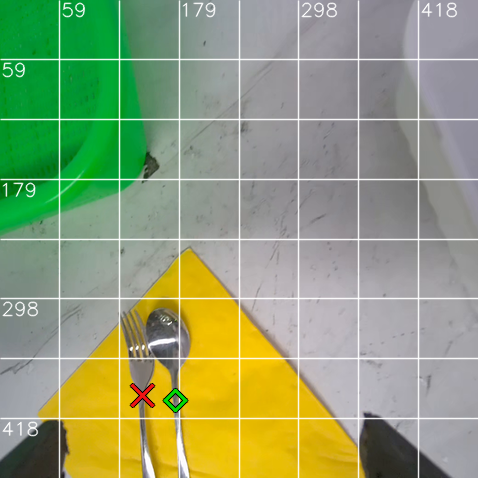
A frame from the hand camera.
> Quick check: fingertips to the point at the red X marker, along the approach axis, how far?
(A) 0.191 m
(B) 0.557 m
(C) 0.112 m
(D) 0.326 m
(C)
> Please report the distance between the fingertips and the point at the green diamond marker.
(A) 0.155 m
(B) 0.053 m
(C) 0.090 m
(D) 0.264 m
(A)
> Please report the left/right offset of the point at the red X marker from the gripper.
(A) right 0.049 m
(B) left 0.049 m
(B)
